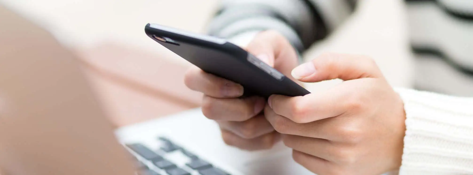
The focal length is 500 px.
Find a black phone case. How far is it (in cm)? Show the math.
Pixel: (225, 62)
Edge pixels: (146, 26), (305, 94)
Apparent size = sqrt((305 - 146)^2 + (94 - 26)^2) = 173 px
True size ≈ 13.0 cm
Depth = focal length * true size / apparent size = 500 * 13.0 / 173 = 37.6 cm
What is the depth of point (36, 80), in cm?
22.9
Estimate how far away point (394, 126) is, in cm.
44.8
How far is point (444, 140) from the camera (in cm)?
45.6
